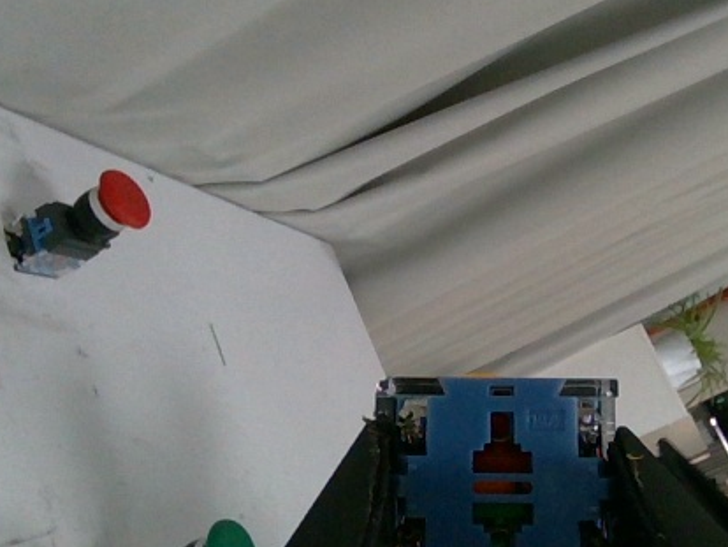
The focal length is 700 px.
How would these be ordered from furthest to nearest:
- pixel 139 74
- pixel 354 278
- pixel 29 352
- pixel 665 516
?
pixel 354 278 → pixel 139 74 → pixel 29 352 → pixel 665 516

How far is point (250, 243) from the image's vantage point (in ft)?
2.533

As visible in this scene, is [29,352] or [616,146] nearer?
[29,352]

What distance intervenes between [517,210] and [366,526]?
88.0 cm

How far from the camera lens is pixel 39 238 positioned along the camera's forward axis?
0.427 metres

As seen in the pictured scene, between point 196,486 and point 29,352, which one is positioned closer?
point 29,352

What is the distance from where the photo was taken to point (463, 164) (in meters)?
0.762

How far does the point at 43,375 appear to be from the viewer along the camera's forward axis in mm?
414

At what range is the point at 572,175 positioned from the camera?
890 millimetres

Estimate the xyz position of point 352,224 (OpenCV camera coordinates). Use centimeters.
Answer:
(-1.3, -6.0, 87.0)

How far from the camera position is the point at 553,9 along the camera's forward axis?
55.3cm

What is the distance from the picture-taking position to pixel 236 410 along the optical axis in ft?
1.913

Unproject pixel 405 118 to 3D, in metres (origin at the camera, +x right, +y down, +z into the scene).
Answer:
(0.042, -0.152, 0.692)

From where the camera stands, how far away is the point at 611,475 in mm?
91

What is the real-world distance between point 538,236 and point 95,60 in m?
0.637

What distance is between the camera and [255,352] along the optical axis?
0.662 meters

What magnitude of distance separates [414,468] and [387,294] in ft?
3.033

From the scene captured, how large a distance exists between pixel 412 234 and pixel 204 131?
422mm

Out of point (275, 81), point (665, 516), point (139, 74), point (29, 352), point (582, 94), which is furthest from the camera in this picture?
point (582, 94)

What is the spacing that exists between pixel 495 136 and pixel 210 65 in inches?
13.61

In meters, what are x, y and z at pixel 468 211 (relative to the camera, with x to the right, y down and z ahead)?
(0.142, -0.083, 0.939)

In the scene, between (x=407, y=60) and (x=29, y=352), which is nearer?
(x=29, y=352)
